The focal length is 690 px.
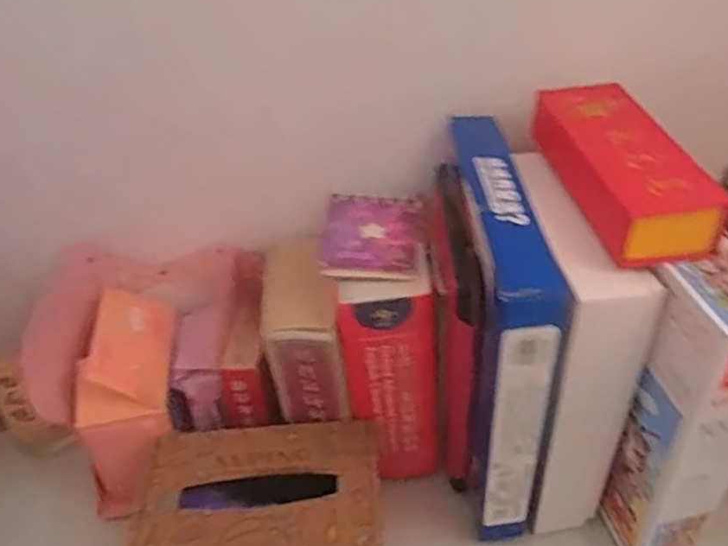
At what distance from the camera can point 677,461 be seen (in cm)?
46.1

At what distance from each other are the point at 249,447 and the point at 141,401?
3.64 inches

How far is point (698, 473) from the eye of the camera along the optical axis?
468 mm

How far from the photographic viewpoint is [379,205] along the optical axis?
0.599 meters

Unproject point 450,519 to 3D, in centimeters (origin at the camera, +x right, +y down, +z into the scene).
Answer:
(7.8, 22.4, 60.5)

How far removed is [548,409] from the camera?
18.43 inches

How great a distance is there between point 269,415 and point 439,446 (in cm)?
15.5

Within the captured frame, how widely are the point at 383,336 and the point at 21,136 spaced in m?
0.310

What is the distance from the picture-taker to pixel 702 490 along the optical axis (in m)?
0.483

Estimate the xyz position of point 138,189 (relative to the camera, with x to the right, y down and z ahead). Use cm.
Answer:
(-18.5, -6.8, 60.3)

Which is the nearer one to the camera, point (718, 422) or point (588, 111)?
point (718, 422)

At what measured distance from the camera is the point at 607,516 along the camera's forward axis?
58.0cm

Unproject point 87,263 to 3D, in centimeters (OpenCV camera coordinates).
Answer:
(-24.1, -0.7, 64.4)

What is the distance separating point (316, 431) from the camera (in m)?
0.581

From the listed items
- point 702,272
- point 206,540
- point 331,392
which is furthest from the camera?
point 331,392

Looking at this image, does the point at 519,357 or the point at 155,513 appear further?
the point at 155,513

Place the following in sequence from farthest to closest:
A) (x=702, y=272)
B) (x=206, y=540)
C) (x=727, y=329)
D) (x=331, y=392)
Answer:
(x=331, y=392) → (x=206, y=540) → (x=702, y=272) → (x=727, y=329)

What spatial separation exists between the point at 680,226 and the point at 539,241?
91 mm

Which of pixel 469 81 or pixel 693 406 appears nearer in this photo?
pixel 693 406

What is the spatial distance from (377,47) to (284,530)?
365 millimetres

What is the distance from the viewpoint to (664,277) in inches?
16.68

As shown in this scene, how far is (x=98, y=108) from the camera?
54.1cm

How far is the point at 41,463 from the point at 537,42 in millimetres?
583
